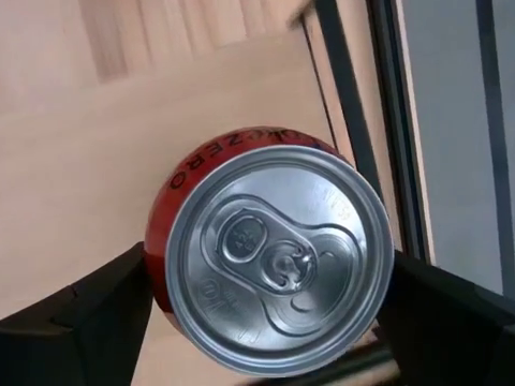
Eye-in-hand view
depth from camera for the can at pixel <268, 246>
81 mm, roughly.
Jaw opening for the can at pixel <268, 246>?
Around 62 mm, I'd say.
